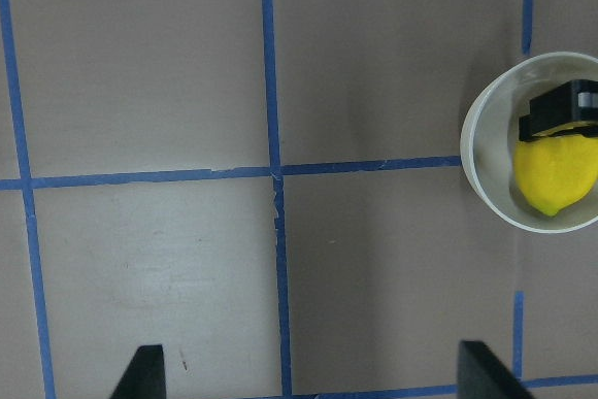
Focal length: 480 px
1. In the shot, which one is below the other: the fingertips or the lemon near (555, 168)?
the fingertips
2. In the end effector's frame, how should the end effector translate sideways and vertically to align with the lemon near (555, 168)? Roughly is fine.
right: 23 centimetres, up: 4 centimetres
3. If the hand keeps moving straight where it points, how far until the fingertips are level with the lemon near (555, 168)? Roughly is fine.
26 centimetres
